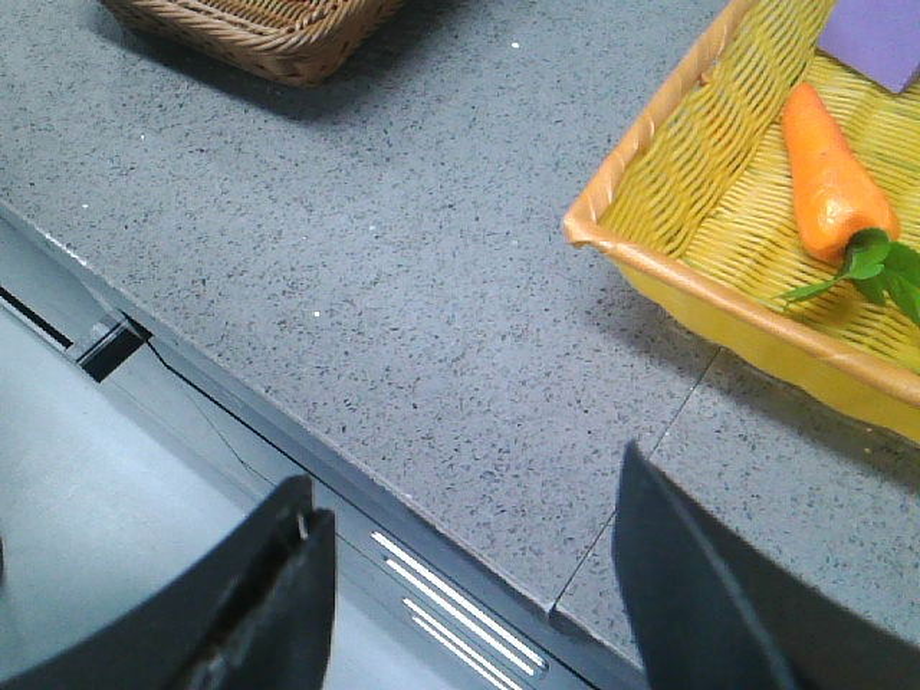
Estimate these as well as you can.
### Of the brown basket at x=289, y=42 and the yellow basket at x=687, y=204, which one is farther from the gripper's fingertips?
brown basket

### Which direction, right or left, would a robot push the carrot at x=838, y=200 to get it to the brown basket at x=289, y=42?
left

### In the frame, which way do you look from the brown basket at x=289, y=42 to find the carrot at x=838, y=200: down or up?
down

